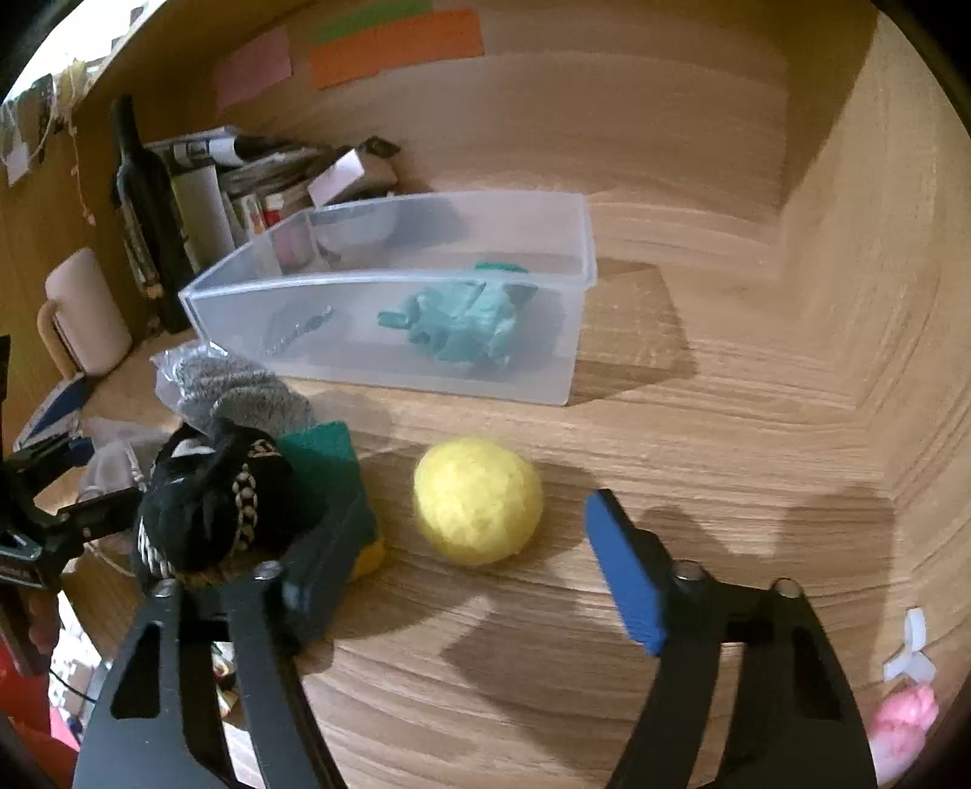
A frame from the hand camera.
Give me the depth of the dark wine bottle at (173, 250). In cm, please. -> 27.4 cm.
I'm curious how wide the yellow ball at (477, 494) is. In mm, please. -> 44 mm.
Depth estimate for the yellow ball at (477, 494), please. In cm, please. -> 11.9 cm.
